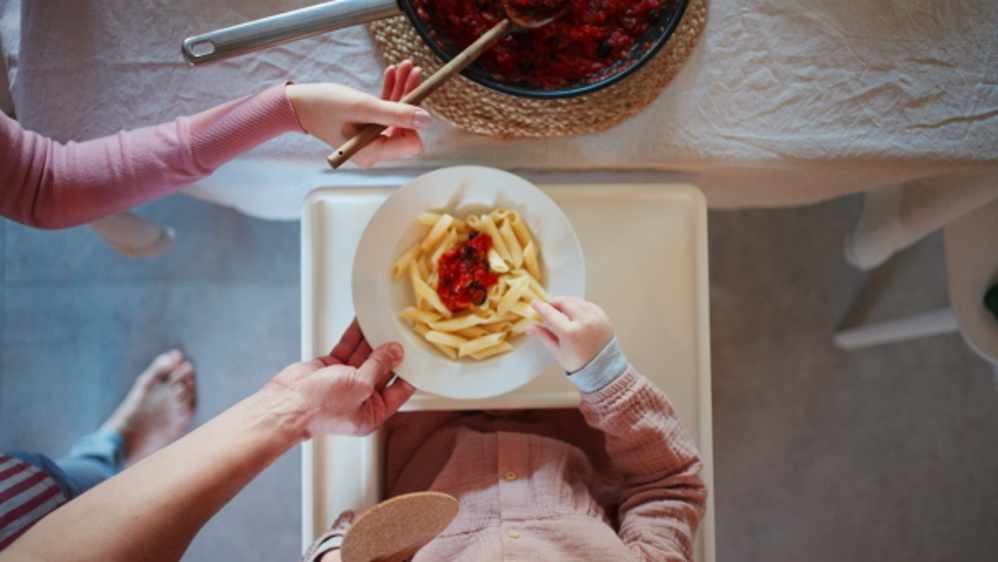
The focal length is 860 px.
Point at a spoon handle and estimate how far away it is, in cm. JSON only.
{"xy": [423, 90], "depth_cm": 83.3}
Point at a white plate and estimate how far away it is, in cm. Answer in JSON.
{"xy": [400, 293], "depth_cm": 86.4}
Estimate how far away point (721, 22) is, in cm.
91.4
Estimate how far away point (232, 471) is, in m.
0.785
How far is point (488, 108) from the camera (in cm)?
89.8
